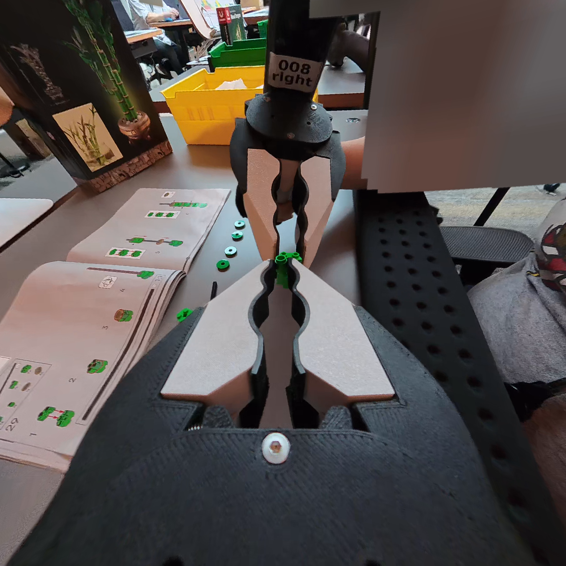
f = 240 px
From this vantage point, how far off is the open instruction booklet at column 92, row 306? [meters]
~0.257 m
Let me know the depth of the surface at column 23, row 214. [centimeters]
~39.9 cm
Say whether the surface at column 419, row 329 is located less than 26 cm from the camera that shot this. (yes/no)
Yes
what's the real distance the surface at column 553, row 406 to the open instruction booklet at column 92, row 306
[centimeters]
~42.7 cm
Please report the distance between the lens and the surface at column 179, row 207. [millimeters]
~389 mm
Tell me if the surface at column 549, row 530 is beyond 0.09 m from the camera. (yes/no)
Yes
